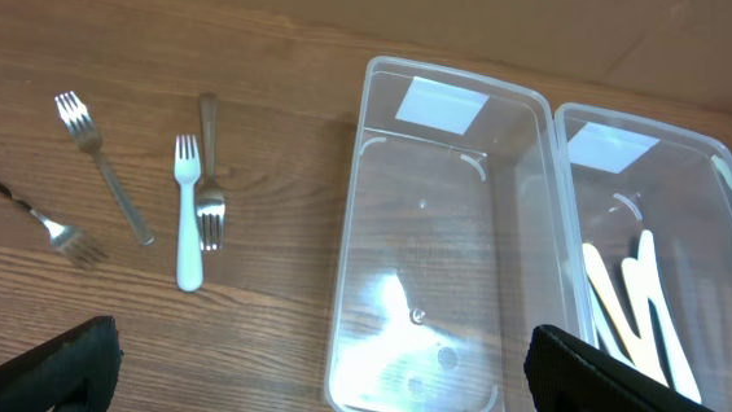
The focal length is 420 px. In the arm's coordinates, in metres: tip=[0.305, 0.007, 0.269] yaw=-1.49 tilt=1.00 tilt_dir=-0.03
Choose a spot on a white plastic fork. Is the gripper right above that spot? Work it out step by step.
White plastic fork: pixel (187, 156)
Where the gripper would land: (264, 408)
Gap right in the image: about -0.095 m
Gap up in the image: about 0.226 m
Image right, in the arm's axes = (cos(yaw), sin(yaw)) = (cos(-1.49), sin(-1.49)) = (0.081, -0.997)
Image up, in the arm's axes = (-sin(yaw), cos(yaw)) = (0.997, 0.081)
Move = gap right * image right + gap up * image up = -0.095 * (0.081, -0.997) + 0.226 * (0.997, 0.081) = (0.218, 0.113) m
New position = tip + move = (0.305, 0.007) + (0.218, 0.113) = (0.523, 0.120) m
Length of the move = sqrt(0.218^2 + 0.113^2) = 0.246 m
Lined up (within 0.02 m)? 0.246 >= 0.02, so no
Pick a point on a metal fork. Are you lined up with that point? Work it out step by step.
Metal fork: pixel (86, 135)
Where the gripper would land: (264, 408)
Gap right in the image: about -0.198 m
Gap up in the image: about 0.242 m
Image right, in the arm's axes = (cos(yaw), sin(yaw)) = (cos(-1.49), sin(-1.49)) = (0.081, -0.997)
Image up, in the arm's axes = (-sin(yaw), cos(yaw)) = (0.997, 0.081)
Move = gap right * image right + gap up * image up = -0.198 * (0.081, -0.997) + 0.242 * (0.997, 0.081) = (0.225, 0.217) m
New position = tip + move = (0.305, 0.007) + (0.225, 0.217) = (0.530, 0.224) m
Length of the move = sqrt(0.225^2 + 0.217^2) = 0.313 m
Lined up (within 0.02 m)? 0.313 >= 0.02, so no
